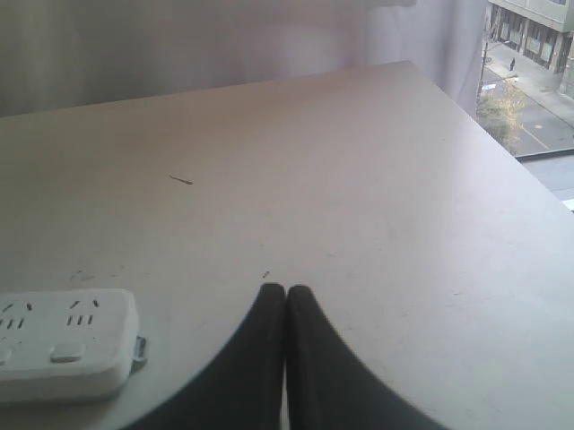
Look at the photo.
Q: quick q: the surface at [534, 339] under 50 centimeters from the cam?
A: Yes.
Q: Out of the surface at [336, 107] and the surface at [491, 219], which one is the farther away?
A: surface at [336, 107]
Q: How much farther from the viewer is the surface at [32, 146] than the surface at [254, 416] (cm)? No need to be exact. Number only.
A: 52
Q: The surface at [509, 302] is how far from the surface at [491, 219] (cm)? No need to be exact. Number only.
A: 9
